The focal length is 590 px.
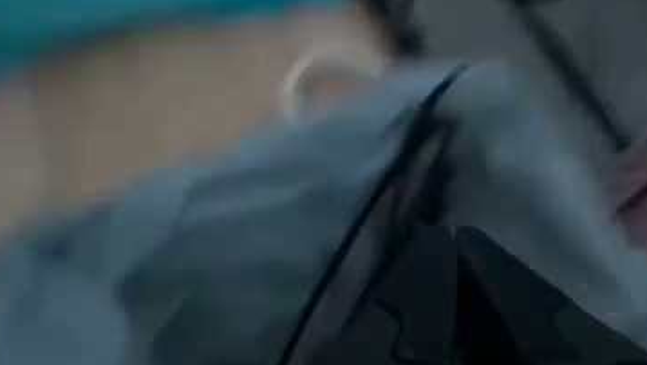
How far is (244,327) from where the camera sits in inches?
10.52

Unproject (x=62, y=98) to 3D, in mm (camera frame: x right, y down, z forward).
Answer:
(-199, -65, 470)

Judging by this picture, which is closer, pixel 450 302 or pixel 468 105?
pixel 450 302

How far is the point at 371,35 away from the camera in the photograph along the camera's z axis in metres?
0.550

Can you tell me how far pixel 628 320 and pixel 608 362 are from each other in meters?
0.166

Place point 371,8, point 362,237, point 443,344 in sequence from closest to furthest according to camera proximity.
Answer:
1. point 443,344
2. point 362,237
3. point 371,8

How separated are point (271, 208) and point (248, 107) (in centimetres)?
29.0

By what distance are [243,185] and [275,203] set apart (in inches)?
0.67

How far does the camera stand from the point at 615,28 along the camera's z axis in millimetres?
1742

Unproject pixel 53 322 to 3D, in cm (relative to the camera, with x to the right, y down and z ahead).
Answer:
(-7.2, 3.7, 16.9)

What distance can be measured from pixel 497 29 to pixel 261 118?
4.407ft

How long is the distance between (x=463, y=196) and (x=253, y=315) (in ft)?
0.351

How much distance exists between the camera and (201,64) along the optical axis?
19.86 inches

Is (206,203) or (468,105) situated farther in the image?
(468,105)

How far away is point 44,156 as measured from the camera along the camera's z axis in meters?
0.445

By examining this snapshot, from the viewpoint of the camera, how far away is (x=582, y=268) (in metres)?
0.215

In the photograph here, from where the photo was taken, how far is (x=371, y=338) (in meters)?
0.065

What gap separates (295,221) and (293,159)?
0.031 m

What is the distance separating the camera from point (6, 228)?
16.39 inches

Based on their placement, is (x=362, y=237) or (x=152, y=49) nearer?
(x=362, y=237)

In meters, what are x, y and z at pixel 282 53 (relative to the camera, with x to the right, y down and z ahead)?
(-0.035, -0.115, 0.523)

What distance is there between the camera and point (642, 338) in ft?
0.636

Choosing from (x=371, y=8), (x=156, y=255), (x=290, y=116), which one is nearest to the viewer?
(x=156, y=255)
